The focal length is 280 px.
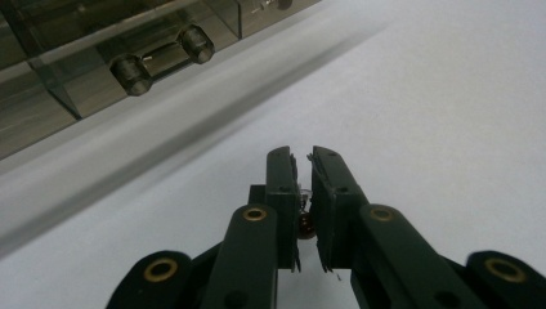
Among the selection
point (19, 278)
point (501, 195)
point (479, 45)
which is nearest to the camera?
point (19, 278)

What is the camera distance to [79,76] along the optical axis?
0.089 meters

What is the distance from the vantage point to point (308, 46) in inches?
6.74

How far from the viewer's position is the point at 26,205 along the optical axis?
4.76 inches

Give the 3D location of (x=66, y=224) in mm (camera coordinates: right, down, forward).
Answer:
(-88, 30, 118)

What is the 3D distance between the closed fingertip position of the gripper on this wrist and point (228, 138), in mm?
45

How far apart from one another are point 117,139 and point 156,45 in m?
0.062

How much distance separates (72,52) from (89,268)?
3.26 inches

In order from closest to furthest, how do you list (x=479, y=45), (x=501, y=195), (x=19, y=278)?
(x=19, y=278), (x=501, y=195), (x=479, y=45)

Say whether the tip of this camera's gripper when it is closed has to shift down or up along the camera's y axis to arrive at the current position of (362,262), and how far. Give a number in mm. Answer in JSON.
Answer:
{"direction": "down", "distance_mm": 20}

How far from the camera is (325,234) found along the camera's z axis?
0.082m

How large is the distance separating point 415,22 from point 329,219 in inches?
6.75

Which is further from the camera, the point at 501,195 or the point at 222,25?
the point at 501,195

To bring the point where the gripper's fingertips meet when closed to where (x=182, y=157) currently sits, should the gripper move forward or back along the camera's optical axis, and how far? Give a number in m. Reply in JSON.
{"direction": "forward", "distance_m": 0.021}

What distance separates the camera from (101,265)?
112mm

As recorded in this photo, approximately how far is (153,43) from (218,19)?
0.086 feet

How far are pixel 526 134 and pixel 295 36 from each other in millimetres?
140

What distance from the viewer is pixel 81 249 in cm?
11.4

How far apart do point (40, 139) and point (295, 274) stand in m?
0.107

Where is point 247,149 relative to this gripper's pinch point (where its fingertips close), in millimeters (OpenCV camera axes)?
(-22, -10, 24)

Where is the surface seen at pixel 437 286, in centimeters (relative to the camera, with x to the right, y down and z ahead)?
(2.9, 2.3, 4.9)

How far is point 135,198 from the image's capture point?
125mm

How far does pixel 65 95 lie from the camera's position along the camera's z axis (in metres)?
0.091

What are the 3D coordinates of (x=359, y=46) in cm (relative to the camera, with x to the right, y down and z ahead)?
(5.4, -6.7, 17.3)

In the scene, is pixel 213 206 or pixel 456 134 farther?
pixel 456 134

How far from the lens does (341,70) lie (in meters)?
0.164
